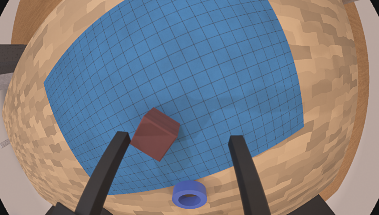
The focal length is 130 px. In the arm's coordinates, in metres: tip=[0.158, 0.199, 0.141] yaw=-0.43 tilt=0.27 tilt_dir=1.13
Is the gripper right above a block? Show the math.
Block: at (155, 134)
Where the gripper would land: (181, 121)
Offset right in the picture ≈ -0.020 m
Offset up in the picture ≈ 0.001 m
Picture right, in the arm's axes = (cos(yaw), sin(yaw)) = (cos(-0.43), sin(-0.43)) = (0.909, -0.417)
Picture up, in the arm's axes = (-sin(yaw), cos(yaw)) = (0.417, 0.909)
Move = offset right × picture right + offset up × picture up = -0.020 × (0.909, -0.417) + 0.001 × (0.417, 0.909) = (-0.018, 0.009) m
New position = tip + move = (0.158, 0.199) + (-0.018, 0.009) = (0.140, 0.208) m
Distance to move = √((-0.018)² + 0.009²) = 0.02012 m
Lined up (within 0.02 m)? 0.02012 ≥ 0.02, so no
